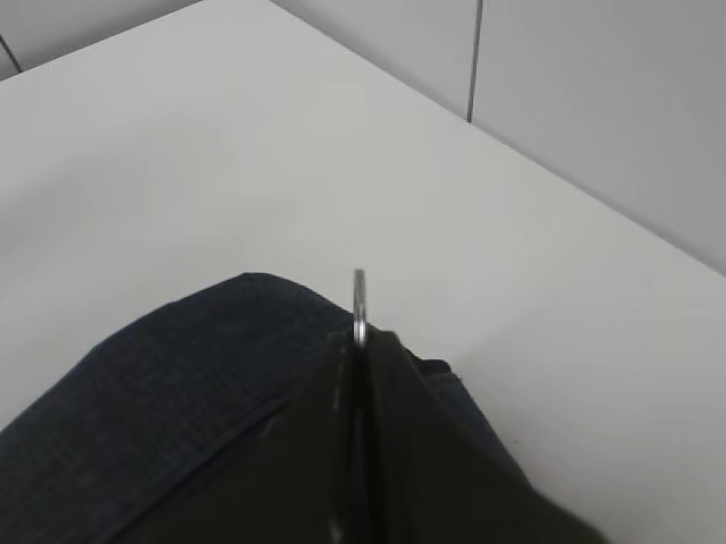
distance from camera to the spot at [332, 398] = 3 inches
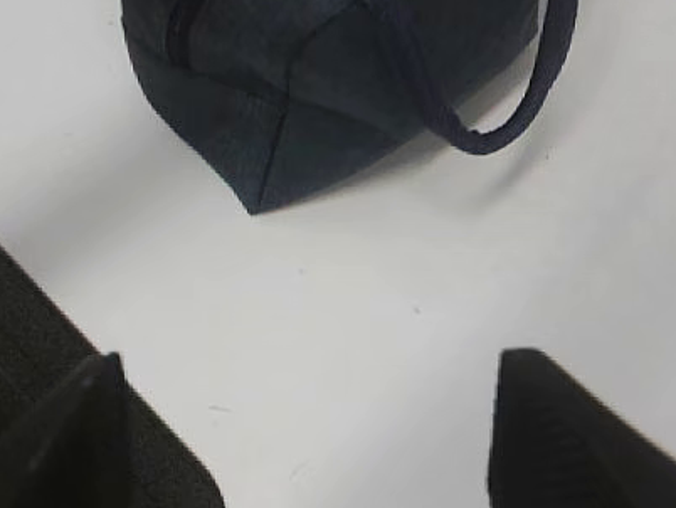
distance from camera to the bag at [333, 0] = 13 inches
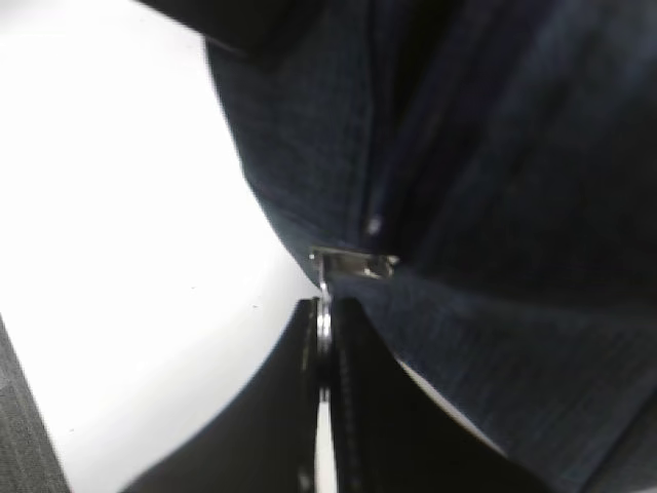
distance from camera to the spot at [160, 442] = 7 inches
